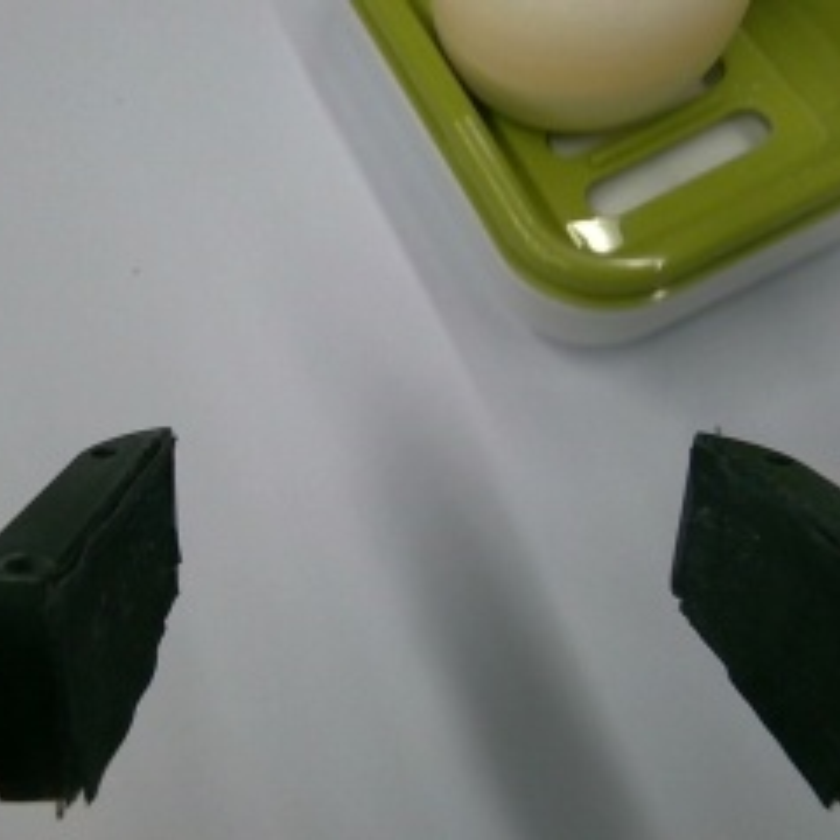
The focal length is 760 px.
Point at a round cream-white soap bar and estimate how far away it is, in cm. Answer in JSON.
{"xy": [582, 64], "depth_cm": 14.3}
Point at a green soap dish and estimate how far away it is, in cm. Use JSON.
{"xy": [757, 197], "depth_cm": 12.8}
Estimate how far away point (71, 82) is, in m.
0.206
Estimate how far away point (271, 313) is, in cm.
17.8
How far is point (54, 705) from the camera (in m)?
0.066
